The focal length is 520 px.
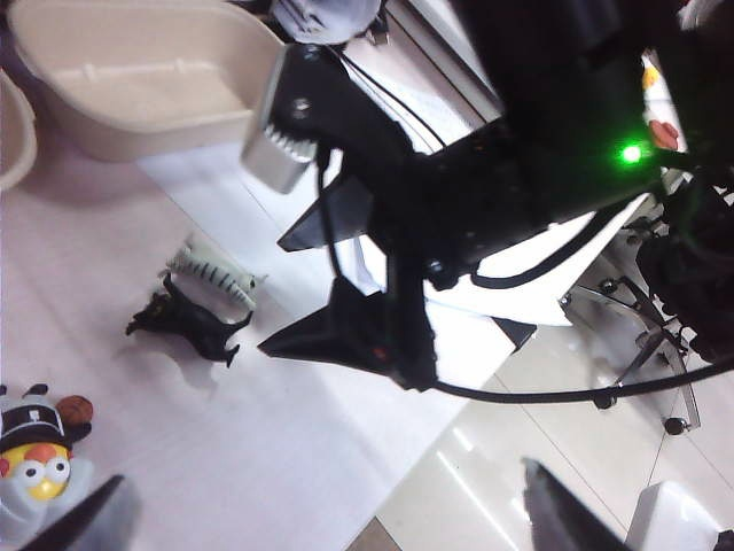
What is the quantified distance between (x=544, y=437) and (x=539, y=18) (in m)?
1.473

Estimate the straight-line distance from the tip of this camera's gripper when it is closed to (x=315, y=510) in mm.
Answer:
195

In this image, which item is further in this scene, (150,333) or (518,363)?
(518,363)

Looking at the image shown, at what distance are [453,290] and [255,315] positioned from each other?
173 millimetres

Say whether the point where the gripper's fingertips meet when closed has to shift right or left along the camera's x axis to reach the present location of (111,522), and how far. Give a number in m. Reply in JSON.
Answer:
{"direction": "left", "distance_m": 0.035}

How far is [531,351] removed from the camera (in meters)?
1.662

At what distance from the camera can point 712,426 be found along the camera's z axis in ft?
6.490

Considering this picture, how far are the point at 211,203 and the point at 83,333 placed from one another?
121 millimetres

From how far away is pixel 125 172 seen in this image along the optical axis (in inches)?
12.68

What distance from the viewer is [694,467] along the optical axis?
5.810ft

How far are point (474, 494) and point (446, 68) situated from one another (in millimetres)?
993

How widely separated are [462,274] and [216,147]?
0.225m

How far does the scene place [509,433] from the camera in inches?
55.59

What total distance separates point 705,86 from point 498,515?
125.5 centimetres

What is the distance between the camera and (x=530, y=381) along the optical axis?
1.574 meters

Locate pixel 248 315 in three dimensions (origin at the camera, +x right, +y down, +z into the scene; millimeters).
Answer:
(-74, 22, 299)

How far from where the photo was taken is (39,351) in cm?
24.3

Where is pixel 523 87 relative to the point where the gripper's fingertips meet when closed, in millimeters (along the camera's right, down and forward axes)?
(60, -104, 87)

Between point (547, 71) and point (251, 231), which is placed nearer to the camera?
point (547, 71)

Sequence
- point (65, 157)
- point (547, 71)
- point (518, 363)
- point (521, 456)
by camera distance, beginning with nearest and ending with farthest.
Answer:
point (547, 71) < point (65, 157) < point (521, 456) < point (518, 363)

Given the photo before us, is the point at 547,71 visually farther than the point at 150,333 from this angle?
No

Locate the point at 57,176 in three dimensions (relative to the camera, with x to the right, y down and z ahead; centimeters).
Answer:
(-18.1, -5.7, 29.6)

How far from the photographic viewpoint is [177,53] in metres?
0.390

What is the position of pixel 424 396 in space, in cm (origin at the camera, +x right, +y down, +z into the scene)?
(3.2, 8.0, 34.9)

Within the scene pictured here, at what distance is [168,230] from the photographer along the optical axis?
0.316m

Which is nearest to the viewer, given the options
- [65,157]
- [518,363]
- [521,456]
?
[65,157]

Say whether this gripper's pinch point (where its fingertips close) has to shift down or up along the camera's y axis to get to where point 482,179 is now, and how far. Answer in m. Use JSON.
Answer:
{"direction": "up", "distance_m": 0.078}
